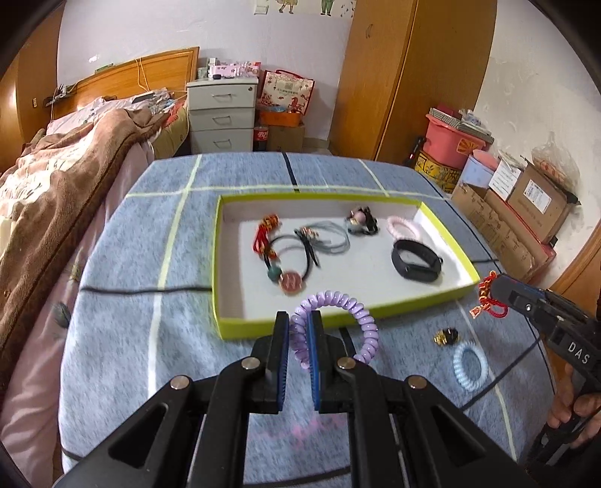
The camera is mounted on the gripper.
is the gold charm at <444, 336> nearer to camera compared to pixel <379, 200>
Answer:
yep
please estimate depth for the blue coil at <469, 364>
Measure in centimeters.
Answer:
17 centimeters
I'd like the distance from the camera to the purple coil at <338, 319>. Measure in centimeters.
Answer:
17 centimeters
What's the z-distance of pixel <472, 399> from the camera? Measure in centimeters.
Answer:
14 centimeters
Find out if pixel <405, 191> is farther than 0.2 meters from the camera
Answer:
yep
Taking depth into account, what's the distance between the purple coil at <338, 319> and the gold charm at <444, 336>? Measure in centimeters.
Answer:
12 centimeters
